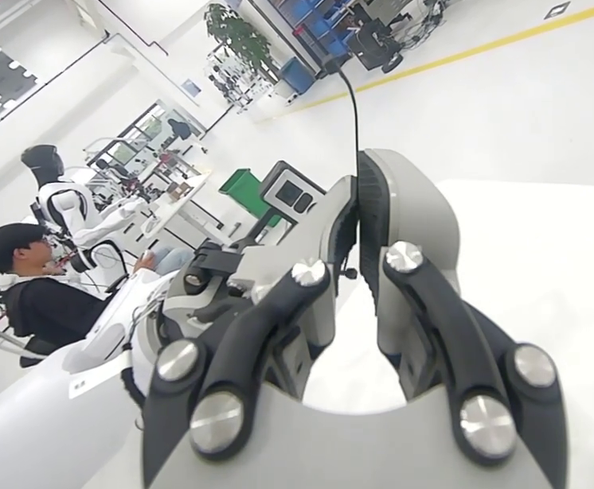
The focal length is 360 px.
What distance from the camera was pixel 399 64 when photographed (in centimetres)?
317.4

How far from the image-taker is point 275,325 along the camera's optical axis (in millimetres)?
82

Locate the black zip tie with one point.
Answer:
[357,120]

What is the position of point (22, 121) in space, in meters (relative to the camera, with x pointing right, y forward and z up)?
(-3.904, 5.622, 1.872)

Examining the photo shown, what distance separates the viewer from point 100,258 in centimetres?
267.4

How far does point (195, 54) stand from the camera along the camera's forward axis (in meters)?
5.91

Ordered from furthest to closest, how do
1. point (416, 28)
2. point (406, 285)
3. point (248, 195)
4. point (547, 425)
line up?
point (416, 28) > point (248, 195) > point (406, 285) > point (547, 425)

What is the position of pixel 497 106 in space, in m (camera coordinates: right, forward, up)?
(1.078, 1.656, 0.733)

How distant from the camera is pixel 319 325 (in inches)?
3.64

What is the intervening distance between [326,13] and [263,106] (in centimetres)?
195.3

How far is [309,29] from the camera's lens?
435.9cm

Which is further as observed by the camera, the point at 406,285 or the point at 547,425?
the point at 406,285

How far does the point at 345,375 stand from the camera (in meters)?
0.45

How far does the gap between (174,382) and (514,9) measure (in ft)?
10.20

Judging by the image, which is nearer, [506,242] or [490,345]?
[490,345]

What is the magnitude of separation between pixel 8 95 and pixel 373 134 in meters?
5.78

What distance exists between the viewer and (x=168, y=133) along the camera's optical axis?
19.229 feet

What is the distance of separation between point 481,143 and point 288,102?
4155 millimetres
